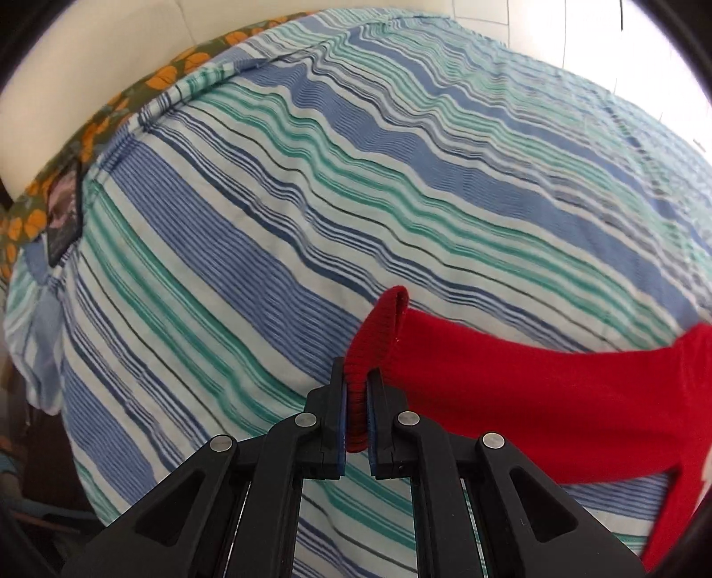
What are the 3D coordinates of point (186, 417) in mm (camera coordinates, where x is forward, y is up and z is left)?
(151, -85, 115)

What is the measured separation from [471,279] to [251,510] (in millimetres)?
176

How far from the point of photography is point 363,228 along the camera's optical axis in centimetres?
20.3

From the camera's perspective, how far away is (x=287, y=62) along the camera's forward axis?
9.98 inches

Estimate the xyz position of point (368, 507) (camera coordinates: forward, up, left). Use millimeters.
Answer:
(114, -114, -8)

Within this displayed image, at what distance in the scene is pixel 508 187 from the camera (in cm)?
21.2

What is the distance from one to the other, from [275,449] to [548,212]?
0.260 m

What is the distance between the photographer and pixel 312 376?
0.522 ft

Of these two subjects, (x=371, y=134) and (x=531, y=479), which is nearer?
(x=531, y=479)

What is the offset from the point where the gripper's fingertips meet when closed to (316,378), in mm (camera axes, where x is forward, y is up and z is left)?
(28, -15, 22)

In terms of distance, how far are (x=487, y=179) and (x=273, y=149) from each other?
0.203 metres

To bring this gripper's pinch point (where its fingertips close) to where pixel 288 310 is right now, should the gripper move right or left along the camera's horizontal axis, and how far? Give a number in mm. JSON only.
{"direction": "left", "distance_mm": 43}

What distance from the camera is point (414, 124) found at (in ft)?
0.879

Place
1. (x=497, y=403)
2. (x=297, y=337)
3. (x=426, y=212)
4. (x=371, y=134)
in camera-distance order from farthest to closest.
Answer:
1. (x=371, y=134)
2. (x=426, y=212)
3. (x=297, y=337)
4. (x=497, y=403)

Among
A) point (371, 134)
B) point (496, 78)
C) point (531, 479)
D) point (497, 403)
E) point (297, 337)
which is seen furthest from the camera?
point (496, 78)

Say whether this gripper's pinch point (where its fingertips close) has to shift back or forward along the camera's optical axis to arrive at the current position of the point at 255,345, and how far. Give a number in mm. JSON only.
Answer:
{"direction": "forward", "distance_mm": 40}

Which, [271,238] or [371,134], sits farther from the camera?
[371,134]

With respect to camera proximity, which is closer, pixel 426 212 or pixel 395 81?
pixel 426 212

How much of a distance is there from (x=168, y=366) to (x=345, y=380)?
0.510 feet

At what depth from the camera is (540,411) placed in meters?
0.118

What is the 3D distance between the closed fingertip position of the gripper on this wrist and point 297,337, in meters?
0.055

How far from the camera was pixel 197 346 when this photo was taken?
17.4cm

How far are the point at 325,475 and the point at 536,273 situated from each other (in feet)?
0.611

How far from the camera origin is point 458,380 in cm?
12.4

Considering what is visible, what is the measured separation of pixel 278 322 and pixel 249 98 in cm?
25.0

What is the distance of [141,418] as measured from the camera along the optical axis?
0.143m

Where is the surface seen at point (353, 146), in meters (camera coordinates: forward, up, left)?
(0.242, 0.145, 0.000)
